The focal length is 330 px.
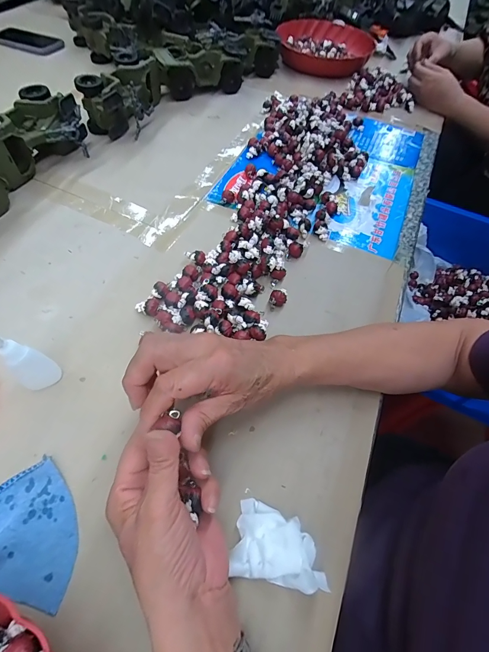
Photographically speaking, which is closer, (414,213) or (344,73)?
(414,213)

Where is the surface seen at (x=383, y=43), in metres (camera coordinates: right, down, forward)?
(0.372, -0.755, 0.888)

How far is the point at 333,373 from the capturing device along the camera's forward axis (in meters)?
0.32

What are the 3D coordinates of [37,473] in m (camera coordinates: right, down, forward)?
(-0.180, 0.128, 0.288)

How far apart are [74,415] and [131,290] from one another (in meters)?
0.16

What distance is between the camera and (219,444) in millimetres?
315

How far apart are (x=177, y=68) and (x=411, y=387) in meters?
0.70

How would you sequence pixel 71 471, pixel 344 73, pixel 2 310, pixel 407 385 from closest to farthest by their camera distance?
1. pixel 71 471
2. pixel 407 385
3. pixel 2 310
4. pixel 344 73

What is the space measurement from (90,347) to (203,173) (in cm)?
34.9

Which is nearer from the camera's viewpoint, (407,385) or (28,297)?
(407,385)

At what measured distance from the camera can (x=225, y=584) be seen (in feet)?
0.73

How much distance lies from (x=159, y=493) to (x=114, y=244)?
352 millimetres

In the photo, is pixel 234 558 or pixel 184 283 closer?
pixel 234 558

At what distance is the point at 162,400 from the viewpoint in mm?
234

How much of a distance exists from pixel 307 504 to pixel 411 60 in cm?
95.8

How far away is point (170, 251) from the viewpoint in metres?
0.45

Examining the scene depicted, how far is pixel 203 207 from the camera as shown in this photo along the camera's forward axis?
1.633 ft

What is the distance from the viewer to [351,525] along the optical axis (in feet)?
0.97

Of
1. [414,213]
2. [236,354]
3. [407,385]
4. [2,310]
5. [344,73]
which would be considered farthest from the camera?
[344,73]

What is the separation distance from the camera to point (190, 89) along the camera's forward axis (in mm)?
684

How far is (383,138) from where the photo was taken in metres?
0.65

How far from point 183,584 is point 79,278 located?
1.168 feet

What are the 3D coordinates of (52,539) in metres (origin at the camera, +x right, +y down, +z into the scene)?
(-0.154, 0.171, 0.266)
